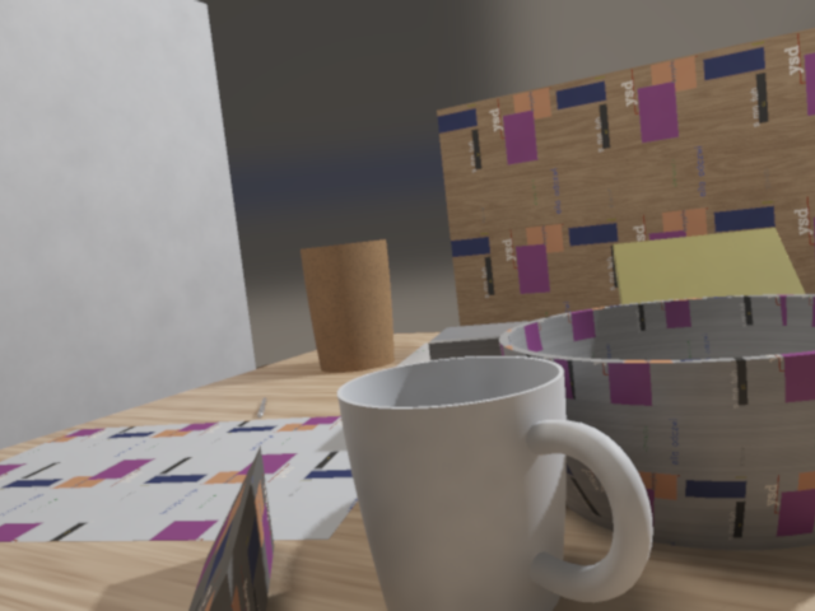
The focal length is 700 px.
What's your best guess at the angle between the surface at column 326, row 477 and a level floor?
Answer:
0°.
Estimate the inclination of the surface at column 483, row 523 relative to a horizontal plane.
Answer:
84°.
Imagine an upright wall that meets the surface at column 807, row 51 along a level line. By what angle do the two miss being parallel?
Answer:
0°.
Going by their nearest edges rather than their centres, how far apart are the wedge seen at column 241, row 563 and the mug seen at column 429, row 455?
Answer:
1.4in.
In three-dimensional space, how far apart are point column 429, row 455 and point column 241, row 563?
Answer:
2.5in.
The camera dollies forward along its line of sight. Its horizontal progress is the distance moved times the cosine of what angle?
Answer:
5°.
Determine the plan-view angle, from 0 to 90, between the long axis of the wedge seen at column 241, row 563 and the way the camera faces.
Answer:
7°.
